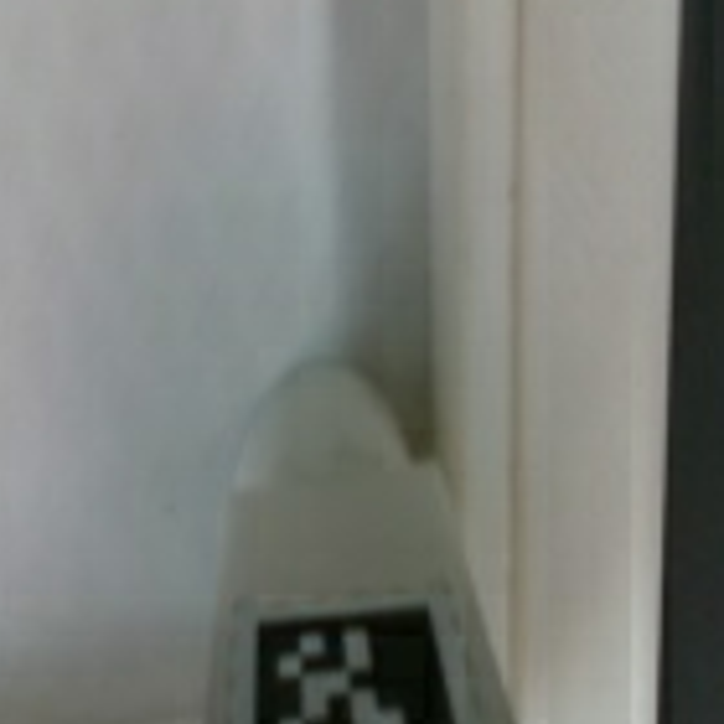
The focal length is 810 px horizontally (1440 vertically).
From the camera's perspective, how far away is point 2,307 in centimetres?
13.4

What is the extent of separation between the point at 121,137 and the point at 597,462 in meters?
0.08

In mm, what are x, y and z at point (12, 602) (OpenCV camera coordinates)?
(-63, 24, 142)

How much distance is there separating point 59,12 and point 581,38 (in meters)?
0.08

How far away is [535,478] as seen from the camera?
0.12m

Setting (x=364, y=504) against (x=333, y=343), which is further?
(x=333, y=343)

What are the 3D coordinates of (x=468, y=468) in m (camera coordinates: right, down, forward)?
(0.015, 0.009, 0.120)

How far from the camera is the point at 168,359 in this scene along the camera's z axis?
13.9 cm

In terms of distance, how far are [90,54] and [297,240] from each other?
3.7 cm

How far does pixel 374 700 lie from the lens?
0.255 ft

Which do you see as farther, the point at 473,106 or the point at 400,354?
the point at 400,354

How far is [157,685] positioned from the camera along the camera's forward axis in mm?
148

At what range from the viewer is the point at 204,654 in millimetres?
148

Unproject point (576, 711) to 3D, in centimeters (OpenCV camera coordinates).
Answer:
(3.3, 3.0, 12.7)

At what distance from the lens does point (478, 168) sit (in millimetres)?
112

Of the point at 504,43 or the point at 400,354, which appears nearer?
the point at 504,43

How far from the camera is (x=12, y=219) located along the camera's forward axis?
132mm

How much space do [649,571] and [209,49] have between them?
3.23 inches

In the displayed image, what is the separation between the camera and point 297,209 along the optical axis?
138 mm
